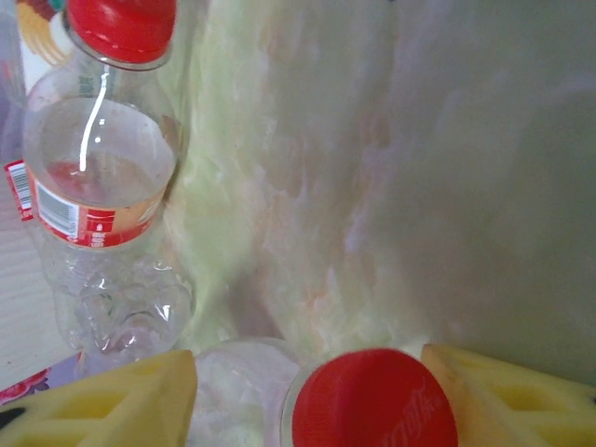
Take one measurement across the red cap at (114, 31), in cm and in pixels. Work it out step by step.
Real span ≈ 2.7 cm
Edge pixels: (75, 31), (172, 31)
Apparent span = 172 − 75 = 97 px
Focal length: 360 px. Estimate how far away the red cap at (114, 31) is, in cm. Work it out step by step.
Depth = focal length × real span ÷ apparent span = 360 × 2.7 ÷ 97 = 10.0 cm
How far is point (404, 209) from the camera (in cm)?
9.1
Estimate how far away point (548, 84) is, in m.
0.062
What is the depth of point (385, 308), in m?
0.105
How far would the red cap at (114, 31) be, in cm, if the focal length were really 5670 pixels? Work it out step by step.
Depth = focal length × real span ÷ apparent span = 5670 × 2.7 ÷ 97 = 157.8 cm
